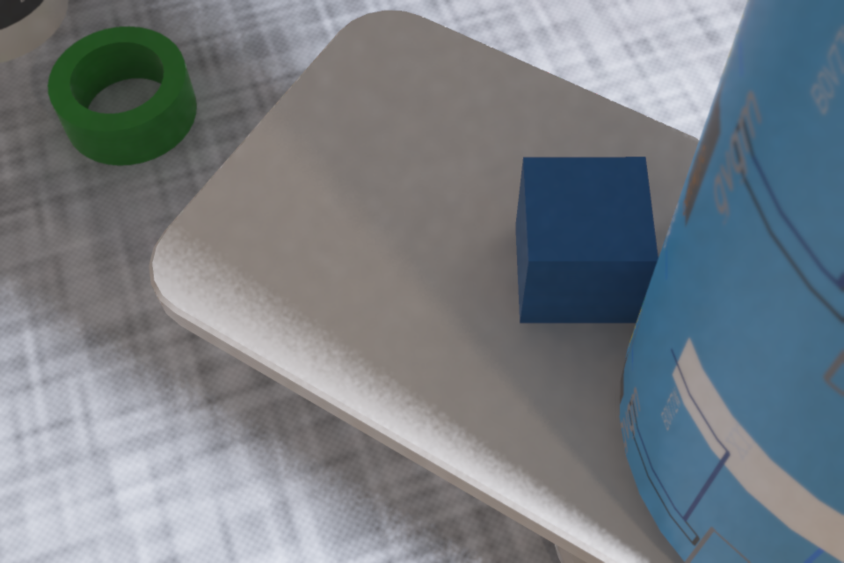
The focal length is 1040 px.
Input: The block at pixel x=584, y=239 — depth?
[A] 0.656 meters
[B] 0.111 meters
[C] 0.363 meters
[D] 0.201 meters
Output: D
Input: Compute the depth of point x=307, y=154 in camera coordinates.
[A] 0.155 meters
[B] 0.244 meters
Output: B
Input: how much further back is point x=154, y=284 compared to point x=652, y=296
[A] 0.496 meters
[B] 0.111 meters
[C] 0.235 meters
[D] 0.053 meters
Output: D
Input: I'd like the distance from the camera to point x=385, y=453.
[A] 0.618 meters
[B] 0.307 meters
[C] 0.152 meters
[D] 0.076 meters
Output: B
Input: Need depth of point x=614, y=340 from the camera.
[A] 0.218 meters
[B] 0.314 meters
Output: A
Input: Please tell me the depth of point x=694, y=273 as seen from the camera.
[A] 0.066 meters
[B] 0.145 meters
Output: B
Input: What depth would a depth sensor at the camera report for point x=673, y=346?
[A] 0.159 meters
[B] 0.293 meters
Output: A
